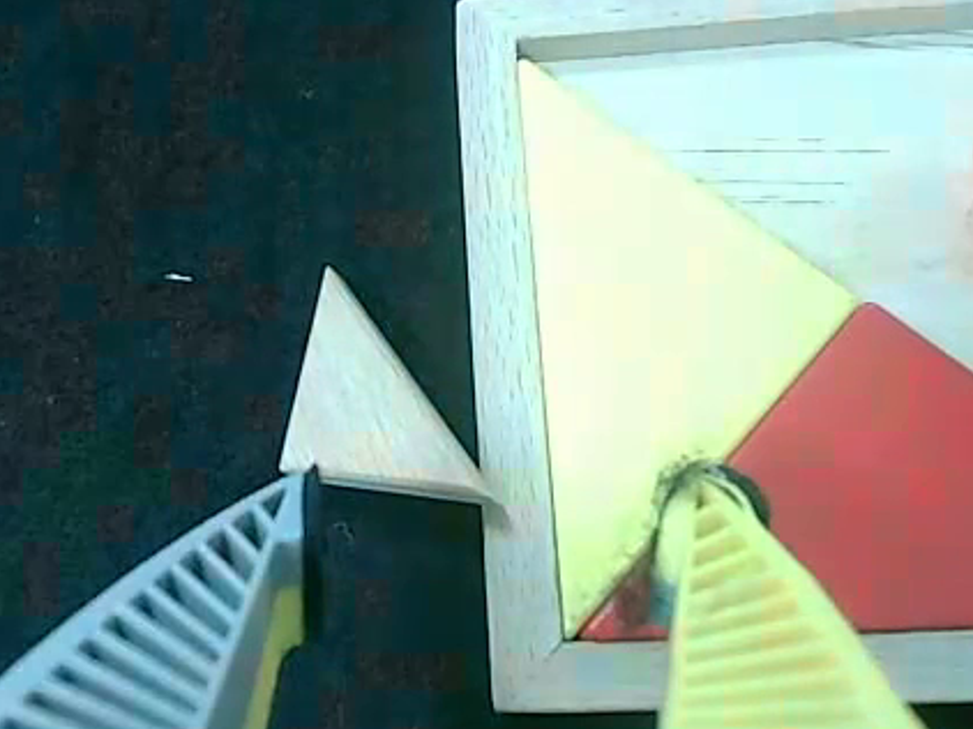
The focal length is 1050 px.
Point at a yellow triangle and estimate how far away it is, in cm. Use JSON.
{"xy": [681, 317], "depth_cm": 16.2}
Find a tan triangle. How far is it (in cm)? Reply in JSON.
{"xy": [363, 421], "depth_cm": 15.7}
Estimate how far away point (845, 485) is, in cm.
15.0
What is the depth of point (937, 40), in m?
0.177
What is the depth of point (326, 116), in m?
0.186
